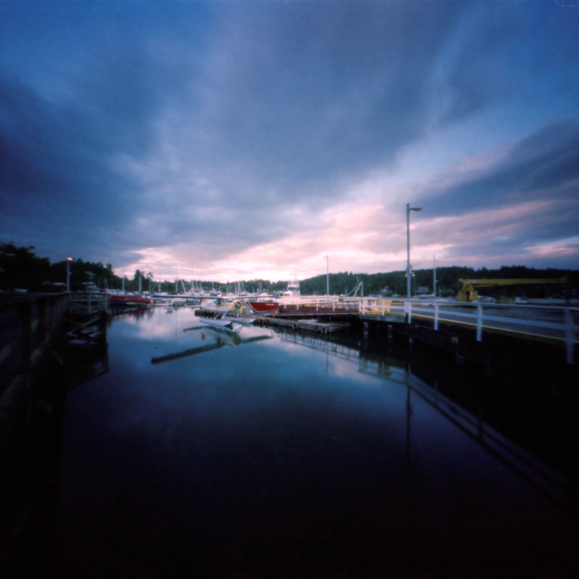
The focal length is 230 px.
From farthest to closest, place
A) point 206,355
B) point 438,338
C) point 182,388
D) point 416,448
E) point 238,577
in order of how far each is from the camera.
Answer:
point 206,355, point 438,338, point 182,388, point 416,448, point 238,577

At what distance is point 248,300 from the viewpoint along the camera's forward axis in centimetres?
3081

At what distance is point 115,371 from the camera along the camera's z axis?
1049 centimetres

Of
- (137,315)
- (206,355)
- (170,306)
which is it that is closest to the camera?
(206,355)

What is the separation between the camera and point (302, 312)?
2442cm

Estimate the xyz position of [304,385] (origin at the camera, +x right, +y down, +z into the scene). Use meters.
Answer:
(0.53, 3.51, 8.45)

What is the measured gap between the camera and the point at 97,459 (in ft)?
15.6

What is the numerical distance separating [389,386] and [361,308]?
10387 mm

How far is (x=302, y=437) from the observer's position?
5.38 meters

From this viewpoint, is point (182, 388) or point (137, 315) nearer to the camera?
point (182, 388)

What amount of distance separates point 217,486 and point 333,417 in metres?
3.35

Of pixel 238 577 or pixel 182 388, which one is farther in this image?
pixel 182 388

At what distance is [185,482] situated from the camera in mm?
4074

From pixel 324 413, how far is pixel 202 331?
17.1m

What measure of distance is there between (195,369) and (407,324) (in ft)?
40.2

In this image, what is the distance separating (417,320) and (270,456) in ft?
39.6

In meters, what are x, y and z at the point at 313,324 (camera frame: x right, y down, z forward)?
(2.07, 2.92, 19.59)

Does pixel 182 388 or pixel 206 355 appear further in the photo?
pixel 206 355

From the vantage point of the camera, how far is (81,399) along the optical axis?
300 inches

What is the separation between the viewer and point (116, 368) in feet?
35.5

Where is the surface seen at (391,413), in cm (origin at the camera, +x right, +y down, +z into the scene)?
(285, 347, 650)

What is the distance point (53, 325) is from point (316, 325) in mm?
15347

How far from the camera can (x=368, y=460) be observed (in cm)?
462
